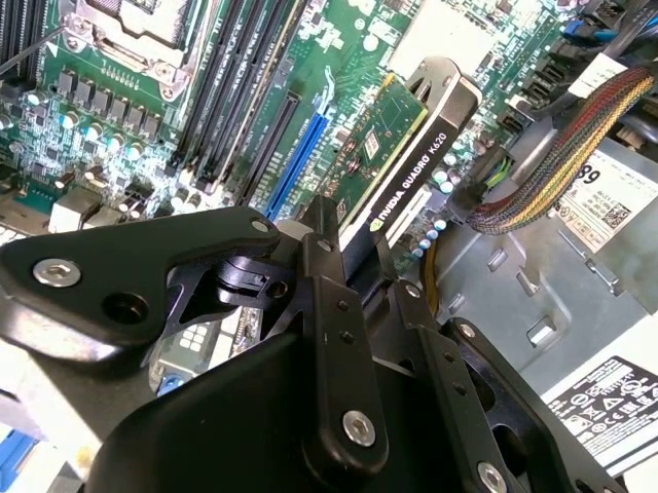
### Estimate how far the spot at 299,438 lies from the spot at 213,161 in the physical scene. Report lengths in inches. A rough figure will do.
9 inches

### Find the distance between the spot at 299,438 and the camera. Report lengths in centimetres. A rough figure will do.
6 centimetres

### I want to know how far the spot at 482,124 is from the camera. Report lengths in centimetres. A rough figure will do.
25 centimetres

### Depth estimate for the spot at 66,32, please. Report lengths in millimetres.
225 millimetres

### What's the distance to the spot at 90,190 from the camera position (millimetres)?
279 millimetres

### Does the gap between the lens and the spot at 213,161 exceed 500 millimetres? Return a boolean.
False

